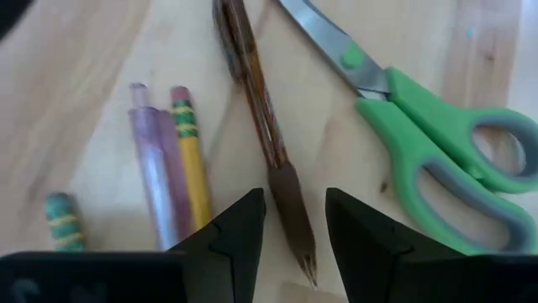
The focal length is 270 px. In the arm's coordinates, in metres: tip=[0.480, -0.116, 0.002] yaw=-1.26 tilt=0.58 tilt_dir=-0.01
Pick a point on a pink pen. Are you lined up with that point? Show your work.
Pink pen: at (151, 168)
Spot straight below the gripper: (296, 201)
Gap right in the picture ≈ -0.055 m
Gap up in the picture ≈ 0.012 m
Picture right, in the arm's axes = (cos(yaw), sin(yaw)) = (cos(-1.26), sin(-1.26)) = (0.306, -0.952)
Picture up, in the arm's axes = (-sin(yaw), cos(yaw)) = (0.952, 0.306)
Move = gap right × picture right + gap up × picture up = -0.055 × (0.306, -0.952) + 0.012 × (0.952, 0.306) = (-0.005, 0.056) m
Target = tip + move = (0.480, -0.116) + (-0.005, 0.056) = (0.475, -0.060) m
Distance to move = √((-0.005)² + 0.056²) = 0.056 m
Lined up (within 0.02 m)? 0.056 ≥ 0.02, so no
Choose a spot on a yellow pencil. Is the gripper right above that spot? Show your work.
Yellow pencil: at (189, 160)
Spot straight below the gripper: (296, 201)
Gap right in the picture ≈ -0.041 m
Gap up in the picture ≈ 0.015 m
Picture right, in the arm's axes = (cos(yaw), sin(yaw)) = (cos(-1.26), sin(-1.26)) = (0.306, -0.952)
Picture up, in the arm's axes = (-sin(yaw), cos(yaw)) = (0.952, 0.306)
Move = gap right × picture right + gap up × picture up = -0.041 × (0.306, -0.952) + 0.015 × (0.952, 0.306) = (0.002, 0.044) m
Target = tip + move = (0.480, -0.116) + (0.002, 0.044) = (0.482, -0.072) m
Distance to move = √(0.002² + 0.044²) = 0.044 m
Lined up (within 0.02 m)? 0.044 ≥ 0.02, so no
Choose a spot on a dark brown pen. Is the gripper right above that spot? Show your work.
Dark brown pen: at (262, 118)
Spot straight below the gripper: (296, 201)
Gap right in the picture ≈ -0.015 m
Gap up in the picture ≈ 0.033 m
Picture right, in the arm's axes = (cos(yaw), sin(yaw)) = (cos(-1.26), sin(-1.26)) = (0.306, -0.952)
Picture up, in the arm's axes = (-sin(yaw), cos(yaw)) = (0.952, 0.306)
Move = gap right × picture right + gap up × picture up = -0.015 × (0.306, -0.952) + 0.033 × (0.952, 0.306) = (0.027, 0.024) m
Target = tip + move = (0.480, -0.116) + (0.027, 0.024) = (0.507, -0.092) m
Distance to move = √(0.027² + 0.024²) = 0.036 m
Lined up (within 0.02 m)? 0.036 ≥ 0.02, so no
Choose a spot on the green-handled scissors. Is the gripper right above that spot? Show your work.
Green-handled scissors: at (429, 109)
Spot straight below the gripper: (296, 201)
Gap right in the picture ≈ 0.059 m
Gap up in the picture ≈ 0.040 m
Picture right, in the arm's axes = (cos(yaw), sin(yaw)) = (cos(-1.26), sin(-1.26)) = (0.306, -0.952)
Picture up, in the arm's axes = (-sin(yaw), cos(yaw)) = (0.952, 0.306)
Move = gap right × picture right + gap up × picture up = 0.059 × (0.306, -0.952) + 0.040 × (0.952, 0.306) = (0.056, -0.044) m
Target = tip + move = (0.480, -0.116) + (0.056, -0.044) = (0.536, -0.160) m
Distance to move = √(0.056² + (-0.044)²) = 0.071 m
Lined up (within 0.02 m)? 0.071 ≥ 0.02, so no
